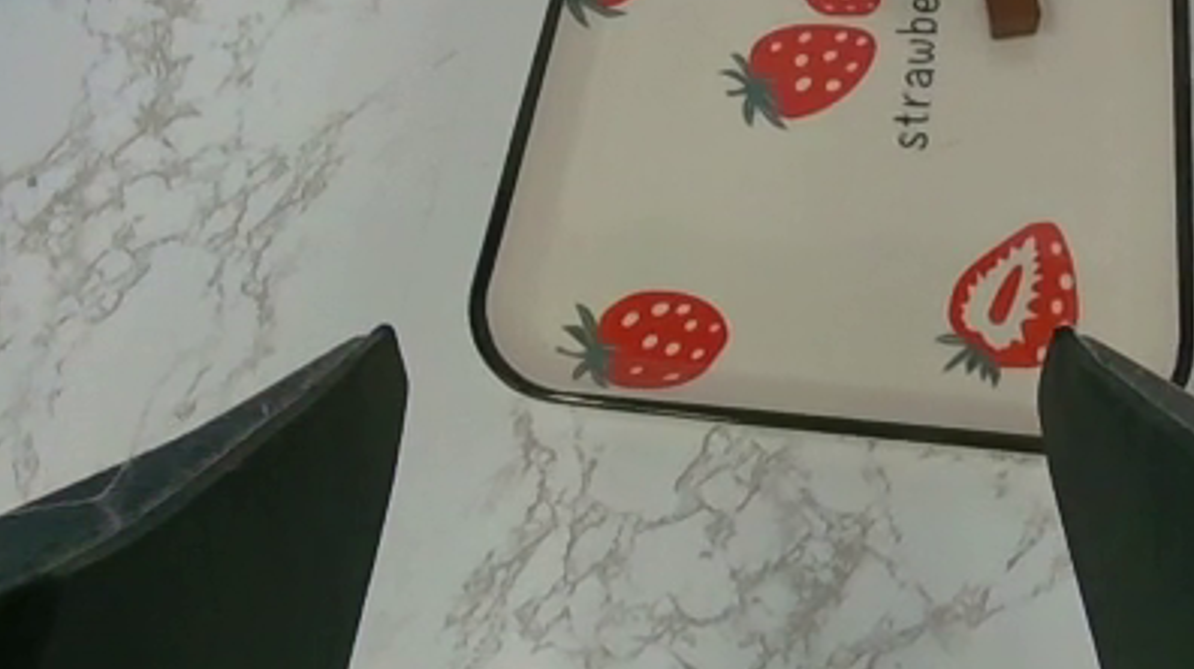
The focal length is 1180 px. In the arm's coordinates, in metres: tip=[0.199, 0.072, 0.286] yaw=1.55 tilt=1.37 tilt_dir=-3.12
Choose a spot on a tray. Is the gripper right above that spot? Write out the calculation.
Tray: at (866, 266)
Where the gripper would land: (866, 659)
Offset right in the image ≈ 0.009 m
Offset up in the image ≈ 0.141 m
Image right, in the arm's axes = (cos(yaw), sin(yaw)) = (cos(1.55), sin(1.55)) = (0.021, 1.000)
Image up, in the arm's axes = (-sin(yaw), cos(yaw)) = (-1.000, 0.021)
Move = offset right * image right + offset up * image up = 0.009 * (0.021, 1.000) + 0.141 * (-1.000, 0.021) = (-0.141, 0.012) m
Goal = tip + move = (0.199, 0.072) + (-0.141, 0.012) = (0.058, 0.084) m
Length of the move = sqrt((-0.141)^2 + 0.012^2) = 0.142 m
Lined up (within 0.02 m)? 0.142 >= 0.02, so no
